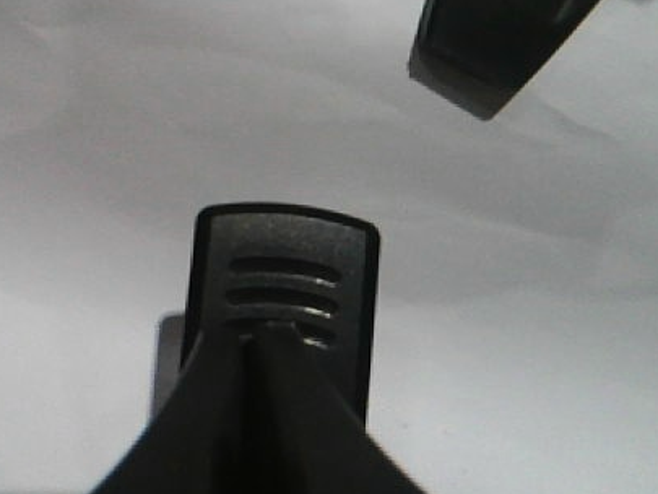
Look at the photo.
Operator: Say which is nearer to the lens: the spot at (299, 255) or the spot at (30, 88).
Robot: the spot at (299, 255)
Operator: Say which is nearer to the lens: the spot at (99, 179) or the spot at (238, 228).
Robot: the spot at (238, 228)
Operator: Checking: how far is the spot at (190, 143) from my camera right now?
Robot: about 22.6 cm
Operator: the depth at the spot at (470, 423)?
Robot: about 21.7 cm
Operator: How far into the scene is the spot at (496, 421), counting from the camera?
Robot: about 21.8 cm
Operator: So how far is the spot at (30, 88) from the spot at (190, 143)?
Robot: about 4.9 cm
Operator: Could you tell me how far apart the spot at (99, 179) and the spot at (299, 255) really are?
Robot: about 10.4 cm
